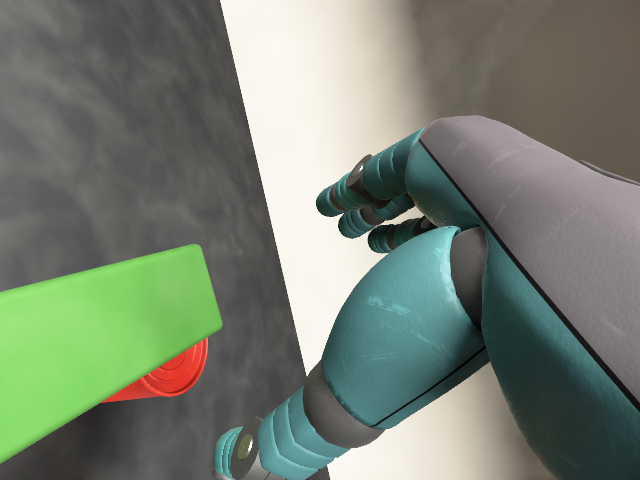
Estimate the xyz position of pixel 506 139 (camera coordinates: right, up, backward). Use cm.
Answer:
(4.2, 2.3, -9.8)

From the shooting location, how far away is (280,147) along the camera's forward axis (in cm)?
69.9

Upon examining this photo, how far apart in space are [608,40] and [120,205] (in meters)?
0.589

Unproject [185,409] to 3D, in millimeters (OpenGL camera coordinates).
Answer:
(-121, -153, -391)

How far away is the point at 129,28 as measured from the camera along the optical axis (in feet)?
1.427

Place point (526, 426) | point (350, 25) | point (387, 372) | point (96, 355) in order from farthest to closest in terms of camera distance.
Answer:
point (350, 25) > point (96, 355) > point (387, 372) > point (526, 426)

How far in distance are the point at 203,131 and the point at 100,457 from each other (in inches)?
13.87

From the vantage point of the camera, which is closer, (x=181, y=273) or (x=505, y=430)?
(x=181, y=273)

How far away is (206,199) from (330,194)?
330mm

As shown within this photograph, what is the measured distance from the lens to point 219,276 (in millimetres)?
482

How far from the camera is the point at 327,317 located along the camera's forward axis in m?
0.690

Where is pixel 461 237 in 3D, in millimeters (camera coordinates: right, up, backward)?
(28, 0, -85)

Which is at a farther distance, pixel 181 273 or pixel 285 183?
pixel 285 183

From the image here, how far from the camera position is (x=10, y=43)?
0.313 meters

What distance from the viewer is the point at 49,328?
0.149 metres

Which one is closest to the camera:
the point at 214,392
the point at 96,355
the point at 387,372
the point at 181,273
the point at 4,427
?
the point at 387,372

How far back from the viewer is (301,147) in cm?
68.6

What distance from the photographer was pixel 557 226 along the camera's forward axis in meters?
0.066

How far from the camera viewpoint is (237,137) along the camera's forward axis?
0.588 metres

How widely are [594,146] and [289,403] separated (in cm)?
58.0

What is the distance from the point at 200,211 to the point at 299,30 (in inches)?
14.51

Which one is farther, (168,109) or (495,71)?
(495,71)

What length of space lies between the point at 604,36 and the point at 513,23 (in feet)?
0.353
